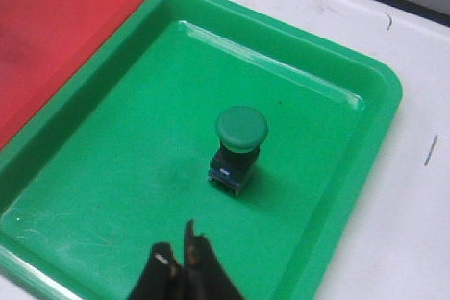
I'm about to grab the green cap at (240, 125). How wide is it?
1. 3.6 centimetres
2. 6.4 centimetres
1
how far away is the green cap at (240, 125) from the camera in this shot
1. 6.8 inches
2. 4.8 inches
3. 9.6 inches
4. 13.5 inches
4
